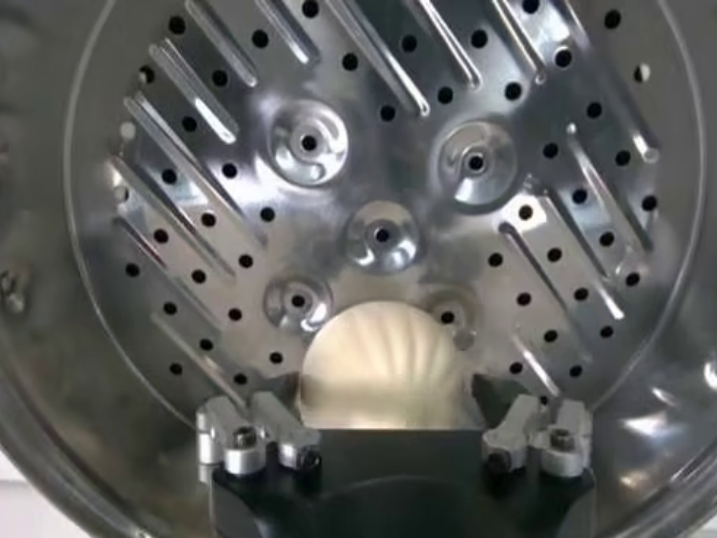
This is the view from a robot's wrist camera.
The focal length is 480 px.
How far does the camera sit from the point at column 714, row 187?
~19.7 centimeters
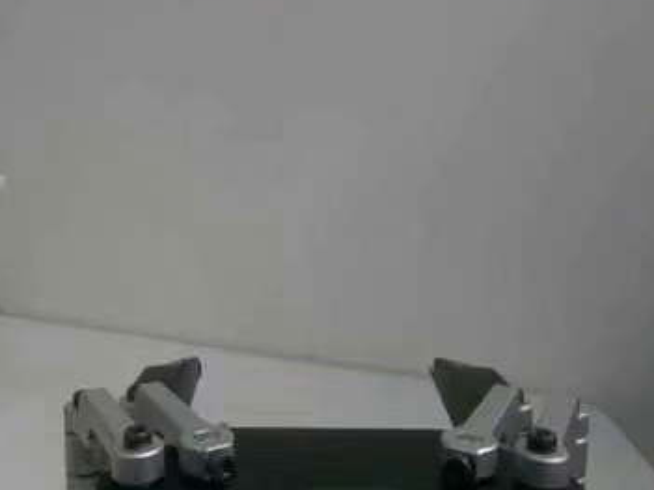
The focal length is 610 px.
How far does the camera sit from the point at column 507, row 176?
~55.6 centimeters
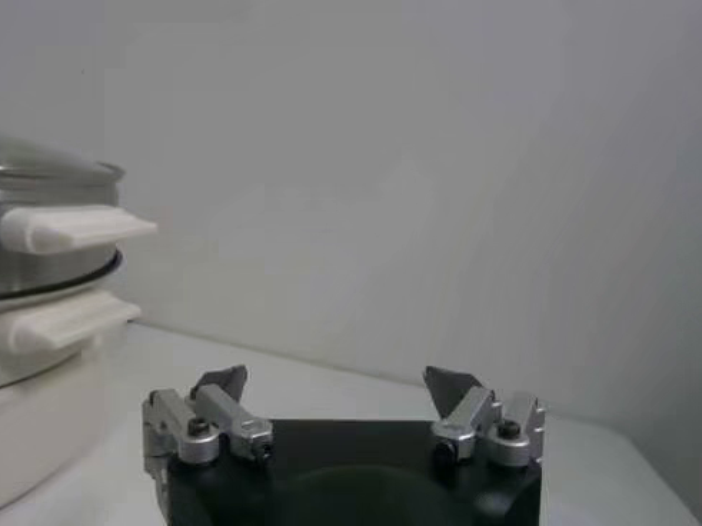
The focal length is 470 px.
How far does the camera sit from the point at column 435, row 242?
~54.7 centimeters
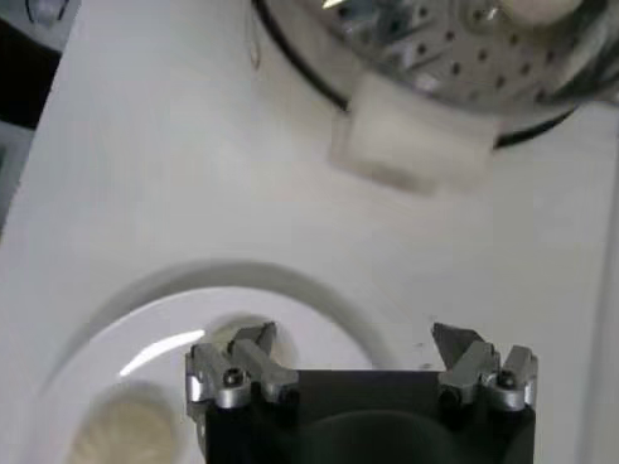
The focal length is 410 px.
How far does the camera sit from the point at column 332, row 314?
~38.1 centimeters
